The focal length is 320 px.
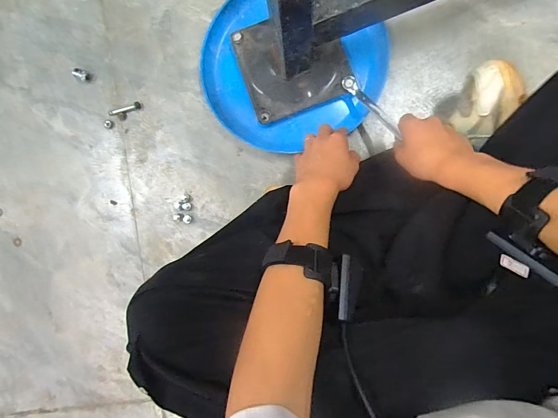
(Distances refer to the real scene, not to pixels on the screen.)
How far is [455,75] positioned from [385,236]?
1.008 feet

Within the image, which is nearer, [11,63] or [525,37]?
[525,37]

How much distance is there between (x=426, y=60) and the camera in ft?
1.716

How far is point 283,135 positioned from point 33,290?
539 mm

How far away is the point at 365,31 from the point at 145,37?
38.1cm

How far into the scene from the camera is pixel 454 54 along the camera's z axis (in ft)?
1.707

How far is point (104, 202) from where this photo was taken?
56.6cm

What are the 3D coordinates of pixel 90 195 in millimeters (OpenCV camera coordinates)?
(-346, -24, 570)

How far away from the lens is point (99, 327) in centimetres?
56.5

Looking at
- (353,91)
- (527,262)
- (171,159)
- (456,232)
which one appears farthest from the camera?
(171,159)

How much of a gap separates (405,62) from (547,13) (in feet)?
0.699

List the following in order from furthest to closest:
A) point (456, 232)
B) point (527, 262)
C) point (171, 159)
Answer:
1. point (171, 159)
2. point (456, 232)
3. point (527, 262)

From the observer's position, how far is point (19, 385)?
582 mm

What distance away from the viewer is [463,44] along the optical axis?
520mm

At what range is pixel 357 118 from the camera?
1.716ft

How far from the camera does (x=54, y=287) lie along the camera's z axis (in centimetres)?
56.4

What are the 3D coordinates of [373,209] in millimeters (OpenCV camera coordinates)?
(116, 1, 405)

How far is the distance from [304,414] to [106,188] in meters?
0.497

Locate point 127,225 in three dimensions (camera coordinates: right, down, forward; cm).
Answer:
(-27.2, 3.0, 56.2)

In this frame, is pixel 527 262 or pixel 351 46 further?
pixel 351 46

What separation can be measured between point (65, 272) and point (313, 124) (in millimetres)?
514

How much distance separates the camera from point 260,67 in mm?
520

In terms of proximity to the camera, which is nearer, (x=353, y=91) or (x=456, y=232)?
(x=456, y=232)
